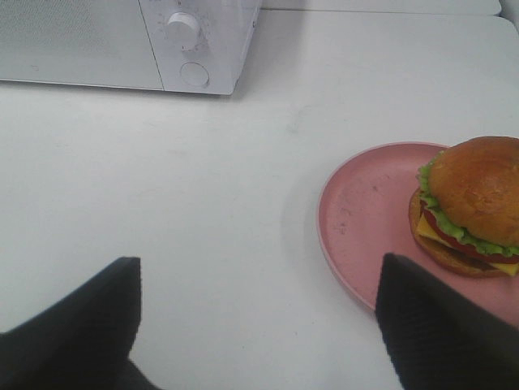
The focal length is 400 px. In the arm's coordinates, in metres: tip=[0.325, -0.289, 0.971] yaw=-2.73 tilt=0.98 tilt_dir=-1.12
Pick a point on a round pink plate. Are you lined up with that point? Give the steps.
Round pink plate: at (365, 220)
Going straight down, the gripper lands: below the picture
Error right in the picture ≈ 0.100 m
Error up in the picture ≈ 0.156 m
Picture right, in the arm's axes = (cos(yaw), sin(yaw)) = (cos(-2.73), sin(-2.73)) = (-0.916, -0.400)
Picture up, in the arm's axes = (-sin(yaw), cos(yaw)) = (0.400, -0.916)
Move = error right * picture right + error up * picture up = 0.100 * (-0.916, -0.400) + 0.156 * (0.400, -0.916) = (-0.029, -0.183) m
New position = tip + move = (0.325, -0.289) + (-0.029, -0.183) = (0.296, -0.472) m
Length of the move = sqrt((-0.029)^2 + (-0.183)^2) = 0.185 m
Lined up (within 0.02 m)? 0.185 >= 0.02, so no
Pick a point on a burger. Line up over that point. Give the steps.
Burger: at (470, 207)
Going straight down, the gripper lands: below the picture
Error right in the picture ≈ 0.153 m
Error up in the picture ≈ 0.113 m
Picture right, in the arm's axes = (cos(yaw), sin(yaw)) = (cos(-2.73), sin(-2.73)) = (-0.916, -0.400)
Picture up, in the arm's axes = (-sin(yaw), cos(yaw)) = (0.400, -0.916)
Move = error right * picture right + error up * picture up = 0.153 * (-0.916, -0.400) + 0.113 * (0.400, -0.916) = (-0.095, -0.165) m
New position = tip + move = (0.325, -0.289) + (-0.095, -0.165) = (0.230, -0.454) m
Length of the move = sqrt((-0.095)^2 + (-0.165)^2) = 0.190 m
Lined up before moving (within 0.02 m)? 0.190 >= 0.02, so no
